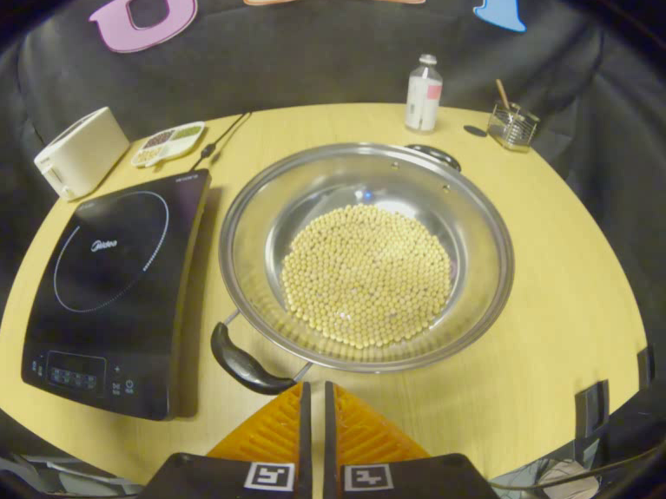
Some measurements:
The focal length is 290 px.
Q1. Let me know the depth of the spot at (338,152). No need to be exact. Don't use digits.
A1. three hundred eleven millimetres

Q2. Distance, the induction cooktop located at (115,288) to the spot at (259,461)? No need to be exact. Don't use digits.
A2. two hundred seventy-five millimetres

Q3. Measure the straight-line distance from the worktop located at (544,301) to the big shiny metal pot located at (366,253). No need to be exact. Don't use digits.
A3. two hundred forty-one millimetres

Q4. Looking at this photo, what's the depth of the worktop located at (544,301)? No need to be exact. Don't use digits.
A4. two hundred seventy millimetres

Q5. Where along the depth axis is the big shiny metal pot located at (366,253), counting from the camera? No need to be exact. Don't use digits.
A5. three hundred four millimetres

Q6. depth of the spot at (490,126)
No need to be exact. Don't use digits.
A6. four hundred ninety-eight millimetres

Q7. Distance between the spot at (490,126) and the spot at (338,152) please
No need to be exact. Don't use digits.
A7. four hundred thirty-nine millimetres

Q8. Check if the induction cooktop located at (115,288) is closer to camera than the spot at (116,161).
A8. yes

